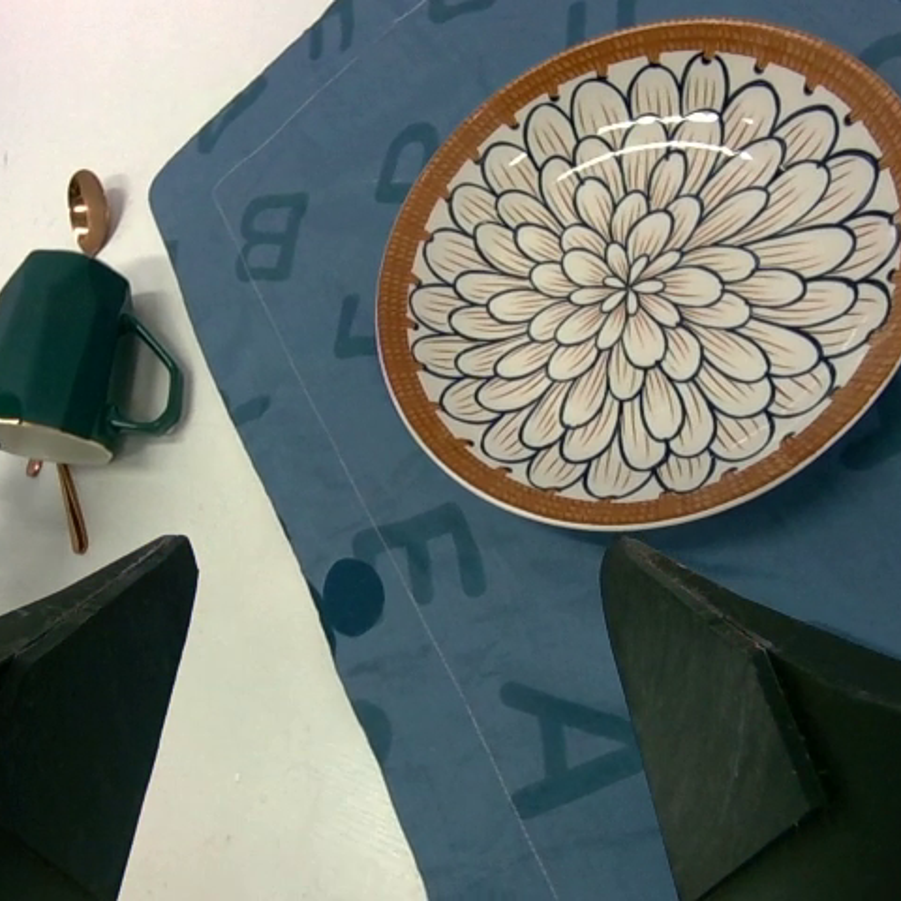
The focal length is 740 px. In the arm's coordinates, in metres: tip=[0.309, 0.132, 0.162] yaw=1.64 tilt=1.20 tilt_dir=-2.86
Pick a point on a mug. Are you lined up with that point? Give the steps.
Mug: at (44, 385)
Spot straight below the gripper: (598, 607)
Error right in the picture ≈ -0.269 m
Error up in the picture ≈ 0.122 m
Picture right, in the arm's axes = (cos(yaw), sin(yaw)) = (cos(1.64), sin(1.64)) = (-0.069, 0.998)
Picture up, in the arm's axes = (-sin(yaw), cos(yaw)) = (-0.998, -0.069)
Move = error right · picture right + error up · picture up = -0.269 · (-0.069, 0.998) + 0.122 · (-0.998, -0.069) = (-0.103, -0.277) m
Goal = tip + move = (0.309, 0.132) + (-0.103, -0.277) = (0.206, -0.145) m
Distance to move = √((-0.103)² + (-0.277)²) = 0.296 m
Lined up (within 0.02 m)? 0.296 ≥ 0.02, so no
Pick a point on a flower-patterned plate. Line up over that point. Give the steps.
Flower-patterned plate: at (659, 267)
Spot straight below the gripper: (598, 607)
Error right in the picture ≈ 0.037 m
Error up in the picture ≈ 0.132 m
Picture right, in the arm's axes = (cos(yaw), sin(yaw)) = (cos(1.64), sin(1.64)) = (-0.069, 0.998)
Picture up, in the arm's axes = (-sin(yaw), cos(yaw)) = (-0.998, -0.069)
Move = error right · picture right + error up · picture up = 0.037 · (-0.069, 0.998) + 0.132 · (-0.998, -0.069) = (-0.134, 0.028) m
Goal = tip + move = (0.309, 0.132) + (-0.134, 0.028) = (0.175, 0.160) m
Distance to move = √((-0.134)² + 0.028²) = 0.137 m
Lined up before moving (within 0.02 m)? 0.137 ≥ 0.02, so no
